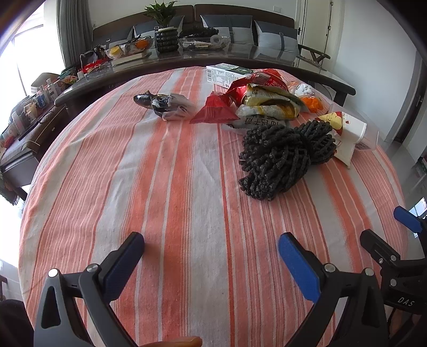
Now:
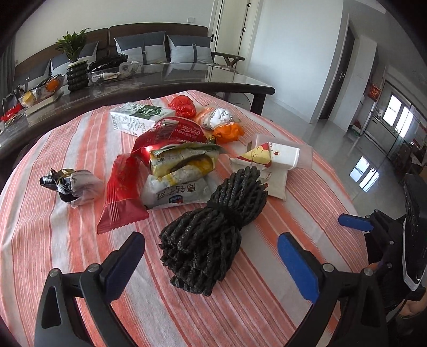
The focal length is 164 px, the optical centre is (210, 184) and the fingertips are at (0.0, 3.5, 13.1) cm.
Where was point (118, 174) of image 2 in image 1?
[218, 94]
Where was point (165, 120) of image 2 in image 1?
[260, 73]
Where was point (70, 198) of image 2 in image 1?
[163, 111]
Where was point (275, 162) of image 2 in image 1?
[345, 129]
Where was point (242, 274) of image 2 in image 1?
[302, 205]
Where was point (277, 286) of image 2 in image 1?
[329, 232]
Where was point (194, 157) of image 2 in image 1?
[281, 101]
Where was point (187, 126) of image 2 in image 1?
[277, 82]
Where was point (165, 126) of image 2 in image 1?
[259, 77]
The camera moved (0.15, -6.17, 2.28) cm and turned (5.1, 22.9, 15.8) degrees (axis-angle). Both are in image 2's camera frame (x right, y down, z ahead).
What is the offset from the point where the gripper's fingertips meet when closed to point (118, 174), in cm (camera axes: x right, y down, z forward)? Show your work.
In image 1: (218, 94)
Lens distortion: too large to triangulate
Depth by eye ≈ 12.5 cm
Right of the camera ≈ -7.9 cm
Down from the camera ≈ -0.9 cm
From the fingertips = (right, down, depth) - fingertips = (-7.9, -0.9, 12.5) - (0.0, 3.5, 13.1) = (-7.9, -4.4, -0.6) cm
Between the fingers? no
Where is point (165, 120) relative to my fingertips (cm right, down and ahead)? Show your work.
In image 1: (260, 73)
Lens distortion: too large to triangulate
Depth by eye ≈ 16.5 cm
Right of the camera ≈ -4.9 cm
Down from the camera ≈ -7.0 cm
From the fingertips = (right, down, depth) - fingertips = (-4.9, -7.0, 16.5) - (0.0, 3.5, 13.1) = (-4.9, -10.5, 3.4) cm
Between the fingers? no
